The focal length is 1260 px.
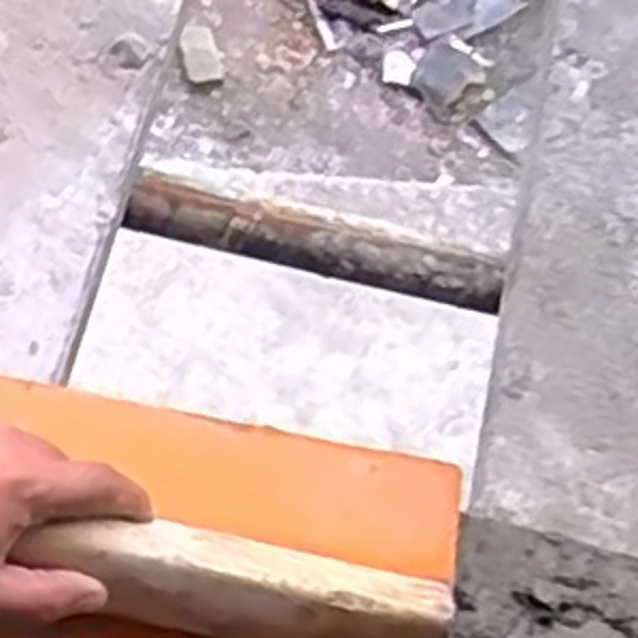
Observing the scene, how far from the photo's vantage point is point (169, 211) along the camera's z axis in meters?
0.794

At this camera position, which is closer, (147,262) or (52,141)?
(52,141)

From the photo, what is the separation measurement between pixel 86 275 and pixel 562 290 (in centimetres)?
27.9

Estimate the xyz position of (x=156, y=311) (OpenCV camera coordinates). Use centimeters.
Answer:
(-33.6, -1.5, 258.8)

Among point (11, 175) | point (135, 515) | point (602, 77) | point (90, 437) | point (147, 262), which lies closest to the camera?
point (135, 515)

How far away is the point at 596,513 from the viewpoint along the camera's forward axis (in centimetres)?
70.6

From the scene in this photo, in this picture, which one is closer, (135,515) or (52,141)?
(135,515)

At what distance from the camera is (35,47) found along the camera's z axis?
0.765m

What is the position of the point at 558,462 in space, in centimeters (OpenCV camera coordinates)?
(13.0, 7.8, 71.4)

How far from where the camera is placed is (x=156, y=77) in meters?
0.780

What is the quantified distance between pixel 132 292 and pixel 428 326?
60.2cm

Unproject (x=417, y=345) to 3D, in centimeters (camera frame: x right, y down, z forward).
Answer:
(19.9, 5.3, 261.3)

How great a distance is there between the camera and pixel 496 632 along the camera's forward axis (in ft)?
2.087

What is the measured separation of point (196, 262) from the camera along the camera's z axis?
249.7cm

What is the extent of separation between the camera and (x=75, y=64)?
765mm

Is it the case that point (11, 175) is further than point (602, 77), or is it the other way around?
point (602, 77)

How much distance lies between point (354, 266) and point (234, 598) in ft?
0.967

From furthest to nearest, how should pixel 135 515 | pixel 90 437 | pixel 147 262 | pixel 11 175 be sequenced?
pixel 147 262, pixel 11 175, pixel 90 437, pixel 135 515

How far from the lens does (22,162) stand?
722mm

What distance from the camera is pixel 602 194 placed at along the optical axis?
788mm

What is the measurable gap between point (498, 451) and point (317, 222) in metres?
0.188

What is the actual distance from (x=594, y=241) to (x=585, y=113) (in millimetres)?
91

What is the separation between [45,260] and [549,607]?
1.059 feet
